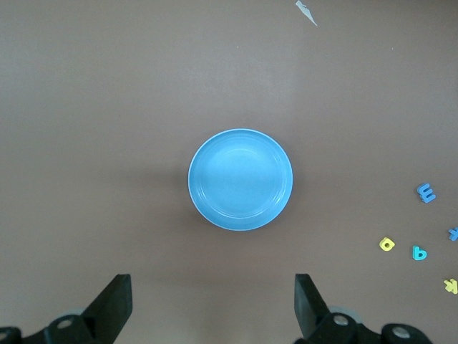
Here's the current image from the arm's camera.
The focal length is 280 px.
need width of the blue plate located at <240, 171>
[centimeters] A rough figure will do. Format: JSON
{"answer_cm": 20}
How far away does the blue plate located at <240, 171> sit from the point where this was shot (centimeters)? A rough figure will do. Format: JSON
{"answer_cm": 54}
